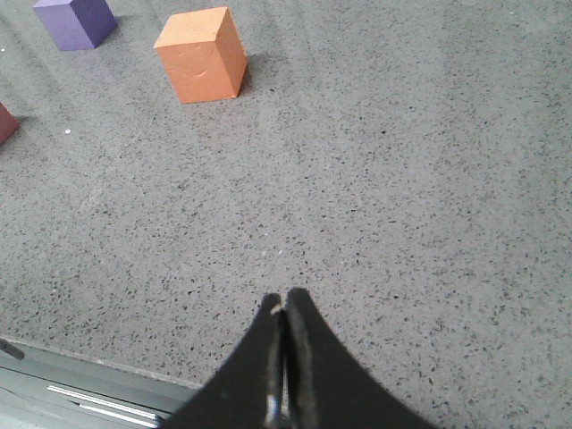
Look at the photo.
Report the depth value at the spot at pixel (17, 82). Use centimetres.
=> Its depth is about 54.9 cm.
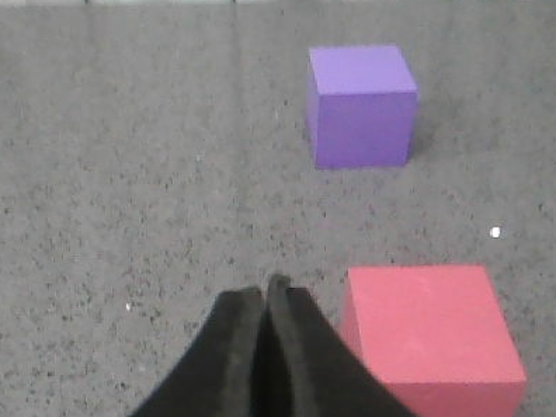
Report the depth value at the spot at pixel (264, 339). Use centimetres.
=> Its depth is about 11.2 cm.
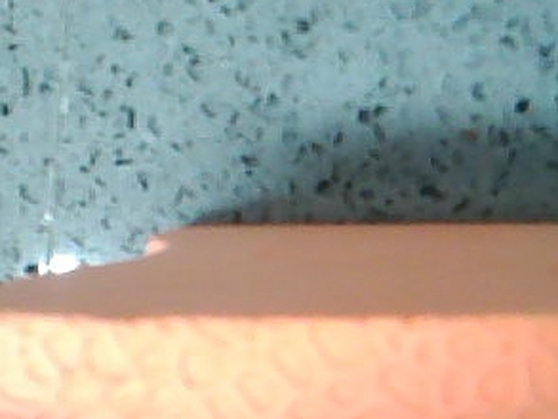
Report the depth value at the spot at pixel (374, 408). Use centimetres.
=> Its depth is about 7.6 cm.
